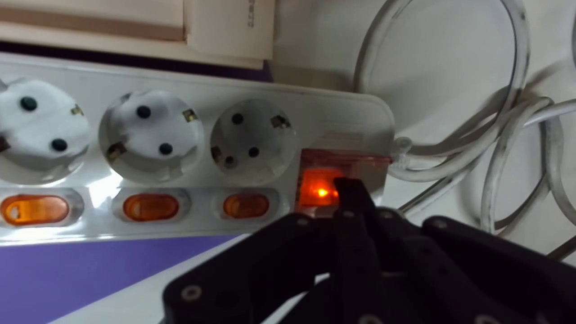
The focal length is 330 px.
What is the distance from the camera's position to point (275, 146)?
16.8 centimetres

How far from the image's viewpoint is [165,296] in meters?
0.08

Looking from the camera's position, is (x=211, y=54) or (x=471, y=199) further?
(x=471, y=199)

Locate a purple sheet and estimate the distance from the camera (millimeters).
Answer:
[112, 270], 183 millimeters

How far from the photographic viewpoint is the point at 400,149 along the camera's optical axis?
202 millimetres

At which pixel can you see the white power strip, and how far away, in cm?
(342, 105), 15.7 cm

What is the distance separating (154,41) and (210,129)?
43 mm

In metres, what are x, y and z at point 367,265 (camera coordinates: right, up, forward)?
(0.021, -0.028, 0.090)

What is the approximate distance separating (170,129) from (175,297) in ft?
0.29

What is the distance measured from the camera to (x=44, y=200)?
12.9cm

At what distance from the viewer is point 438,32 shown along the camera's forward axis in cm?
21.4

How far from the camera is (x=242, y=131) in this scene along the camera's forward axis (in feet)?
0.54

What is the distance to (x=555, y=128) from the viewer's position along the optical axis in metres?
0.26

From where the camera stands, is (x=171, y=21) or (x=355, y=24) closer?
(x=171, y=21)

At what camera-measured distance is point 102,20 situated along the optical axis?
0.15 metres

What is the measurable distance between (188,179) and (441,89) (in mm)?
179

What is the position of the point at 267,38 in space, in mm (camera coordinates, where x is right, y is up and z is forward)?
(-10, 55, 147)

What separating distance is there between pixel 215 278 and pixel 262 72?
114mm

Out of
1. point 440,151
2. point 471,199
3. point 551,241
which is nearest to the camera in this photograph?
point 440,151
